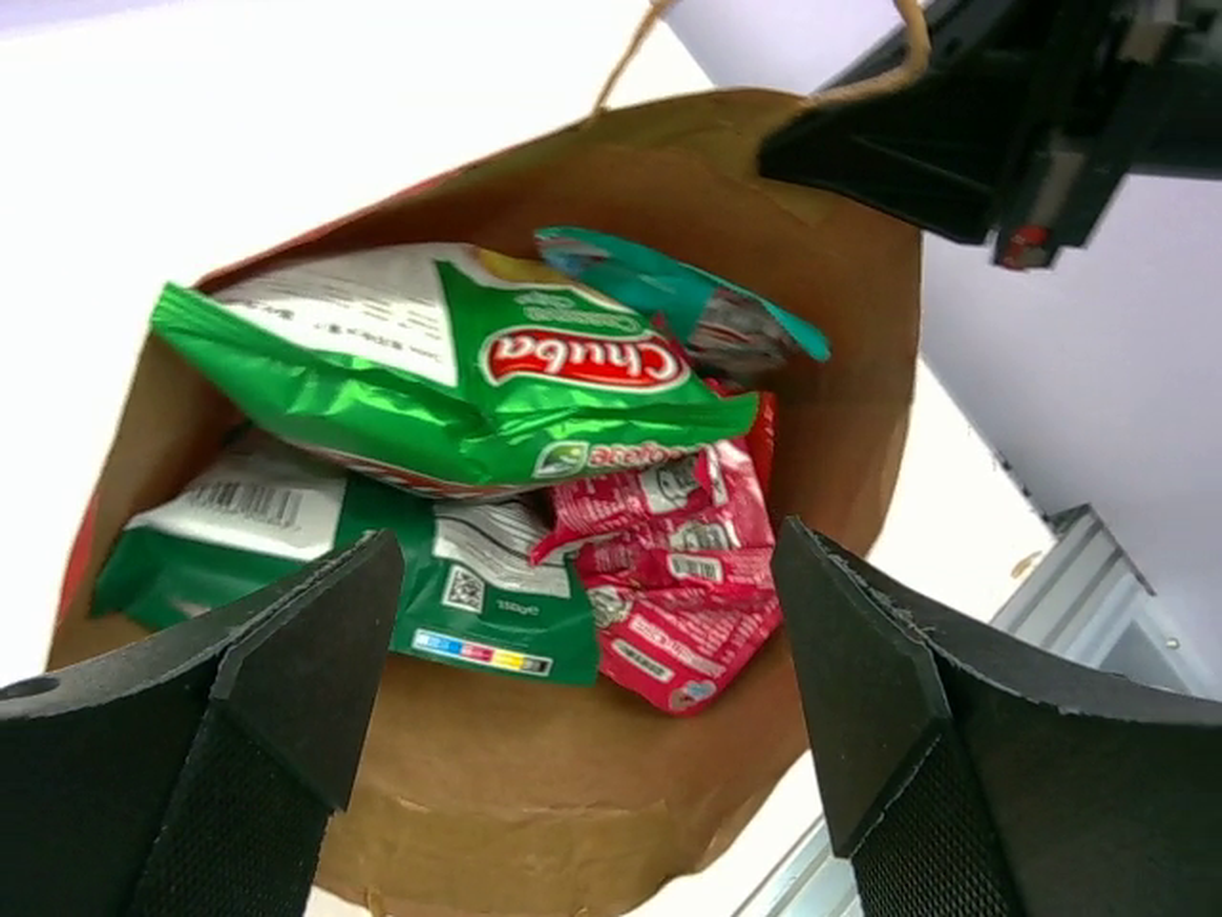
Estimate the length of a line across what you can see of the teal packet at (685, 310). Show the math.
Actual size ≈ 11.9 cm
Edge pixels: (537, 243), (789, 358)
Size in pixels = √((789 − 537)² + (358 − 243)²) = 277 px
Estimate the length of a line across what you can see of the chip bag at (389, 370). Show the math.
Actual size ≈ 15.2 cm
Edge pixels: (201, 370), (692, 370)
Size in pixels = 692 − 201 = 491 px
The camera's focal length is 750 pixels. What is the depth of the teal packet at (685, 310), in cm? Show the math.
Distance from the camera = focal length × actual size / size in pixels = 750 × 11.9 / 277 = 32.2 cm
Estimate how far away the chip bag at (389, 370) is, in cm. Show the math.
Distance from the camera = focal length × actual size / size in pixels = 750 × 15.2 / 491 = 23.2 cm
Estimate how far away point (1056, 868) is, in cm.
5.9
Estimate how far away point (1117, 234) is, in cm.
56.6
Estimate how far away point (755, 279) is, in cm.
31.2
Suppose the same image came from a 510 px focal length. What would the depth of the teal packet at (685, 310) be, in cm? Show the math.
Distance from the camera = focal length × actual size / size in pixels = 510 × 11.9 / 277 = 21.9 cm
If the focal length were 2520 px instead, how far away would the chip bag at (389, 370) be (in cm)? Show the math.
Distance from the camera = focal length × actual size / size in pixels = 2520 × 15.2 / 491 = 78.0 cm
